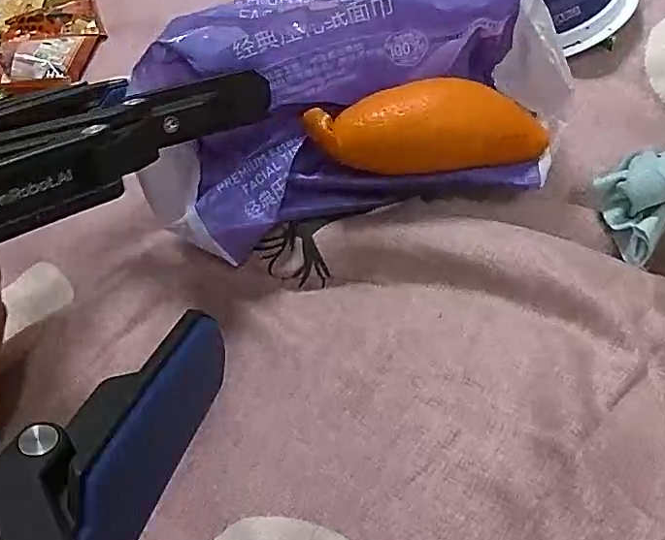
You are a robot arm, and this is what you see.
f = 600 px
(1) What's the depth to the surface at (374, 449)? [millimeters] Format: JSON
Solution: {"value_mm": 166}
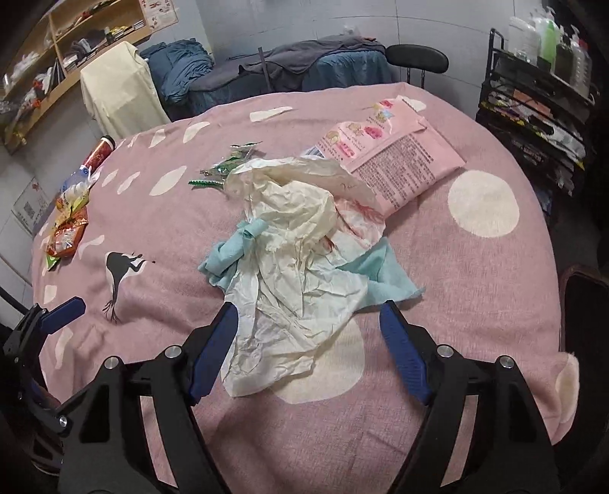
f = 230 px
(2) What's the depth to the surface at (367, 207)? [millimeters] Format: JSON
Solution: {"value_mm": 164}
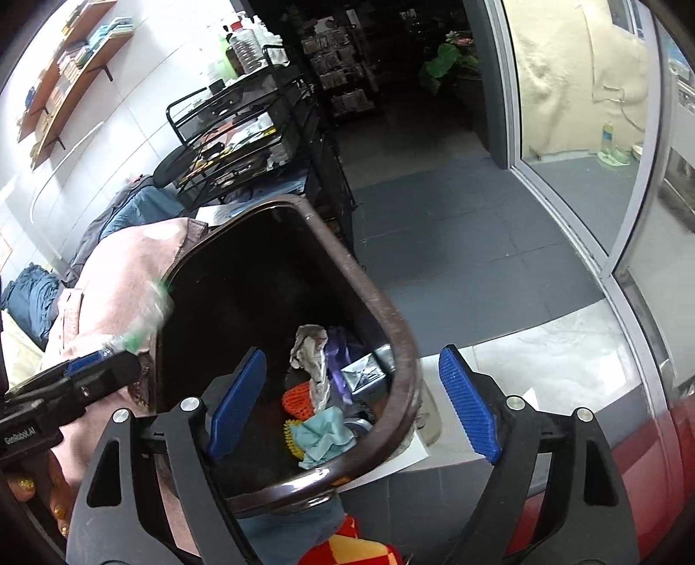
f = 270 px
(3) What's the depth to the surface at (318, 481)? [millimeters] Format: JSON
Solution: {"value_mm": 103}
